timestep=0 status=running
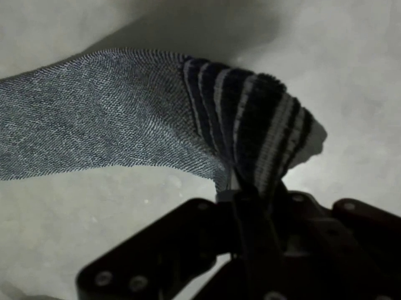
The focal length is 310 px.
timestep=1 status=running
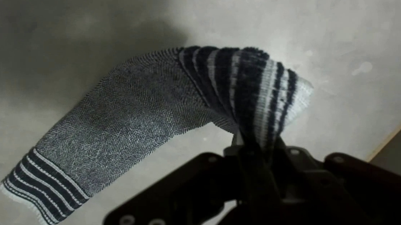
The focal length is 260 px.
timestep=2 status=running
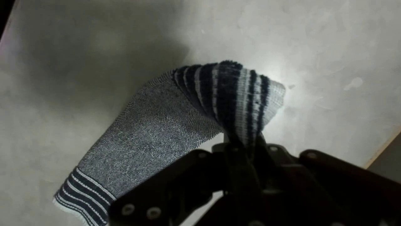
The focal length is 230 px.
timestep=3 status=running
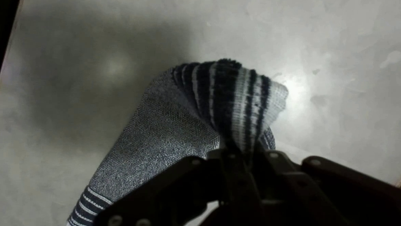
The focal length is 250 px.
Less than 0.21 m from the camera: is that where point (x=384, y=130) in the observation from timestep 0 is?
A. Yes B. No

B

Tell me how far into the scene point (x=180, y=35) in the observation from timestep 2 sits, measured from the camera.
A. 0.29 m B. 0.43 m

B

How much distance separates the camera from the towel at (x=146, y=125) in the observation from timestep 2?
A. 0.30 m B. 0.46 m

B

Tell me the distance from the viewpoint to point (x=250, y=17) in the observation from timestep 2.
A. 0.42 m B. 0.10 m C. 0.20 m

A

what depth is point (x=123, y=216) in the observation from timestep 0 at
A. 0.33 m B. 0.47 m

B

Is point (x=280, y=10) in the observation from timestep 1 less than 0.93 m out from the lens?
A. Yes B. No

A

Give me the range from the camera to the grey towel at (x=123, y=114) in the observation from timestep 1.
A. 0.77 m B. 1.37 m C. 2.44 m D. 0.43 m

D

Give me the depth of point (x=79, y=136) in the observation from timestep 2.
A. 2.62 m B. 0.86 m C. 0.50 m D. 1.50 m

C

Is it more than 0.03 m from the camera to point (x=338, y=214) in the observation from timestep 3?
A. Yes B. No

A

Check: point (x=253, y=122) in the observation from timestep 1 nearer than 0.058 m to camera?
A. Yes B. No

B

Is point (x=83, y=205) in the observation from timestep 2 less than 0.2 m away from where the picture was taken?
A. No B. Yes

A

